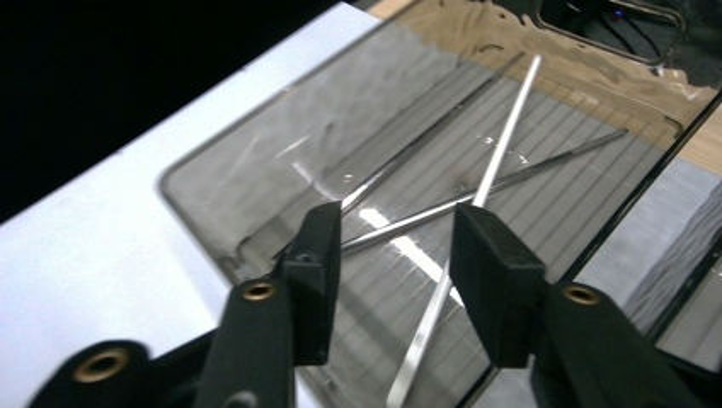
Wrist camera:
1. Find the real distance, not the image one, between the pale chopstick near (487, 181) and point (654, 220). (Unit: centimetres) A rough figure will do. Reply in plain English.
The vector from the pale chopstick near (487, 181) to point (654, 220) has a length of 9 cm.
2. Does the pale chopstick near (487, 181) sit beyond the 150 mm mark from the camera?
yes
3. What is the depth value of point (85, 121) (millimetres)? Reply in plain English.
The z-distance from the camera to point (85, 121) is 328 mm.
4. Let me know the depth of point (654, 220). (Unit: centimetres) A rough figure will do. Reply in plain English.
Relative to the camera, point (654, 220) sits at a depth of 20 cm.
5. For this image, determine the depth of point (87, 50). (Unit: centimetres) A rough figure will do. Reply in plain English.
The distance between the lens and point (87, 50) is 32 cm.
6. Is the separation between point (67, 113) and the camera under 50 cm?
yes
